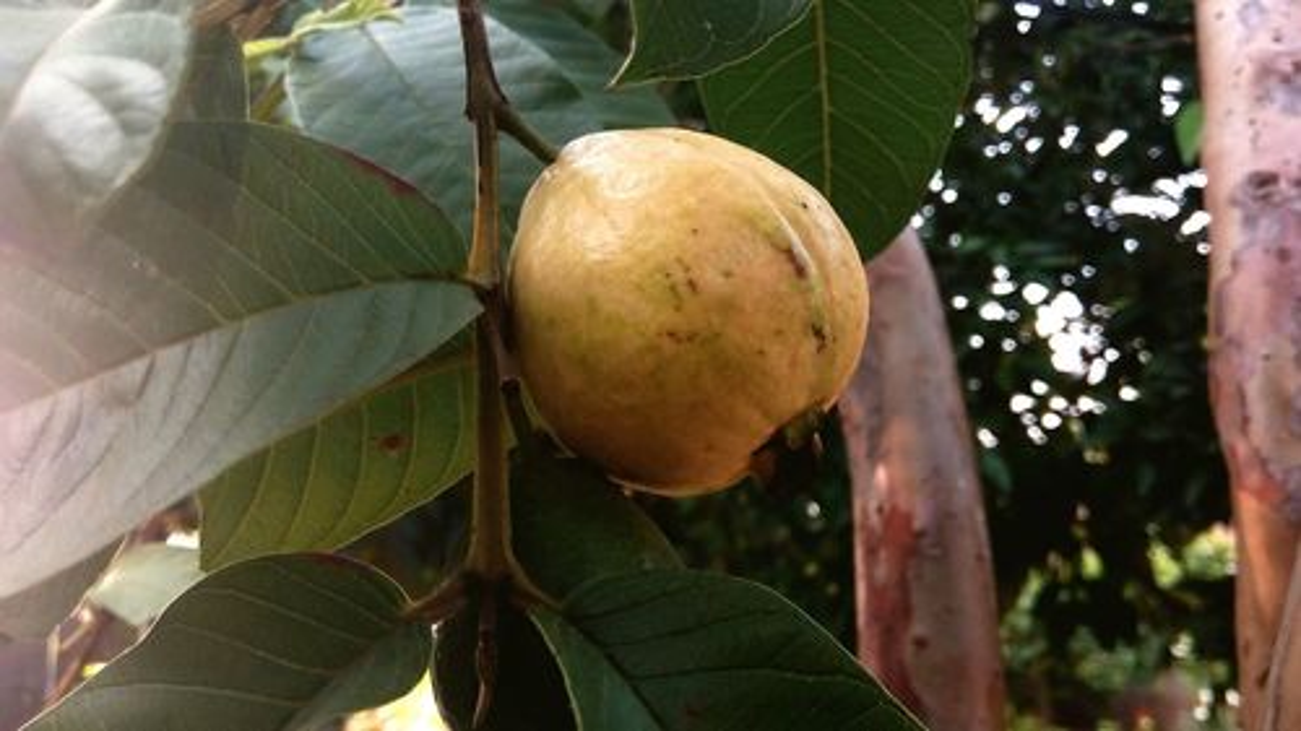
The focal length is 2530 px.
Can you tell how far the green leaf located at x=349, y=466 is from the camera? I need it in millimeters. No need to be exact.
Roughly 466 millimeters from the viewpoint.
What's the distance to the large green leaf located at x=261, y=654 from the camera position? I need it in millimeters. No need to be exact.
That's 409 millimeters.
How far does the camera sit from the spot at pixel x=196, y=159? I need it in millimeters. No need to be exact.
Estimated at 403 millimeters.
